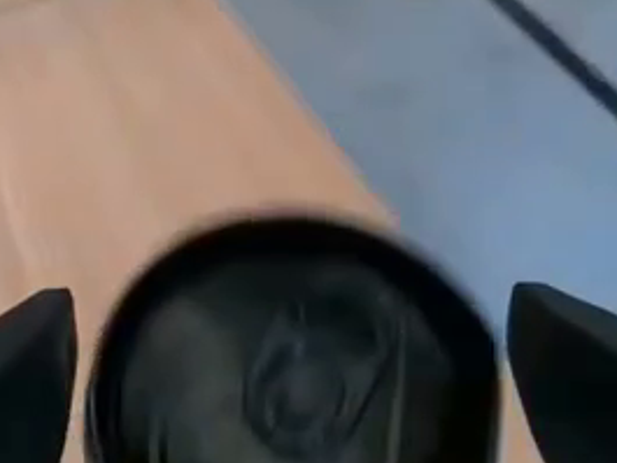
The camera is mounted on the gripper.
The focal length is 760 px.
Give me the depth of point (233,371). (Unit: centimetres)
9.7
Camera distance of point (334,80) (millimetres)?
1564
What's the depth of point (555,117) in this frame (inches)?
63.1
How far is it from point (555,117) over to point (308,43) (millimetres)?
526
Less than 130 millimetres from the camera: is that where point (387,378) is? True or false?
true
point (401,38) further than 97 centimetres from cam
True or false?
true
